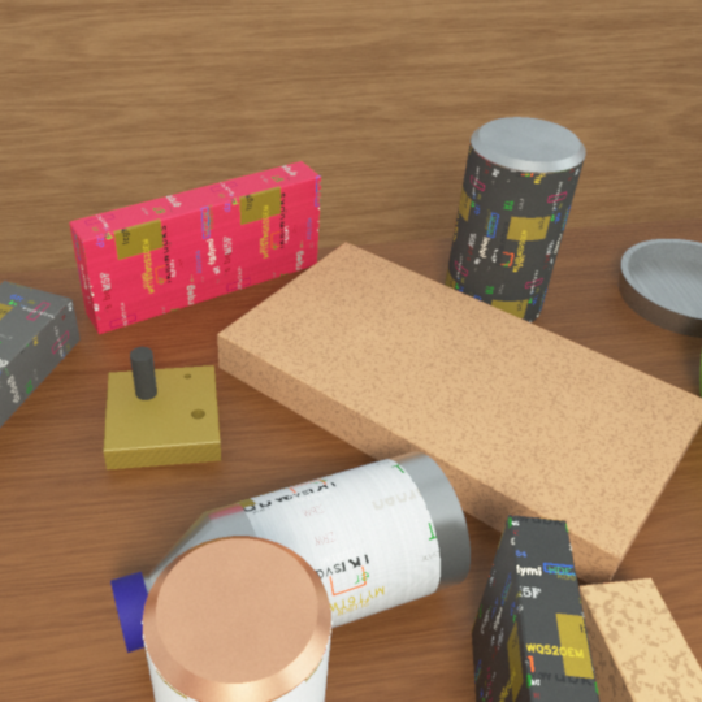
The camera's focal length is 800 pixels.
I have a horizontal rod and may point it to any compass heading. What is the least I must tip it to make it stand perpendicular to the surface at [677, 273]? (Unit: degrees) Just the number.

90

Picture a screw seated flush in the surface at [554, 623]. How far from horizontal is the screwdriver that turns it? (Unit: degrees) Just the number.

90

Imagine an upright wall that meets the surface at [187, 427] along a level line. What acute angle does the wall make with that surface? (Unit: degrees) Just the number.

90

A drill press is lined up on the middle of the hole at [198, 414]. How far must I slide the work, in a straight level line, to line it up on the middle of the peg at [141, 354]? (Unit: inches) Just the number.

1.4

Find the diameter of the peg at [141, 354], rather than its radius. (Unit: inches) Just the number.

0.5

